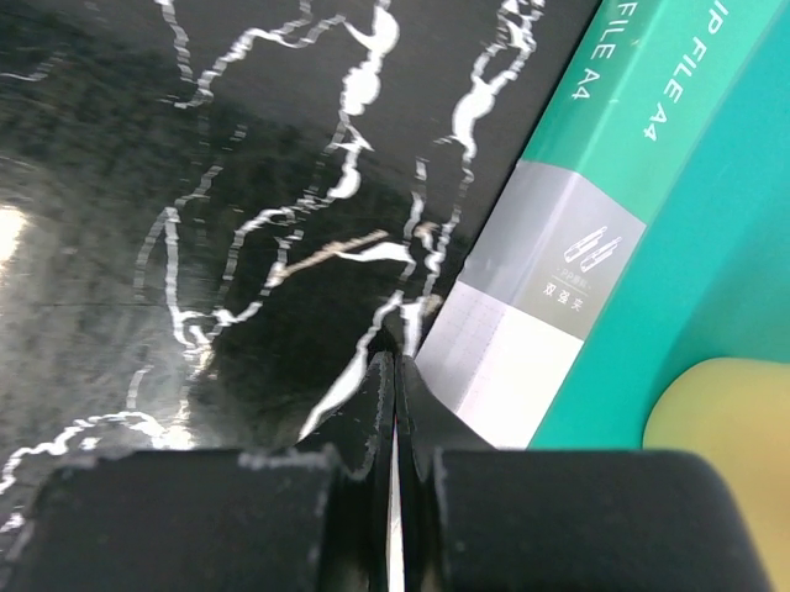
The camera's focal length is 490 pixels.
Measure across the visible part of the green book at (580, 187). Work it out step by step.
Actual span ~ 4.1 cm
Opposite edges: (524, 155), (647, 226)
Span in pixels = sqrt((647 - 524)**2 + (226 - 155)**2) = 142 px
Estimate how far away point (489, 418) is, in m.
0.139
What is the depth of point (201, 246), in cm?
13.1
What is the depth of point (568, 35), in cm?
14.7
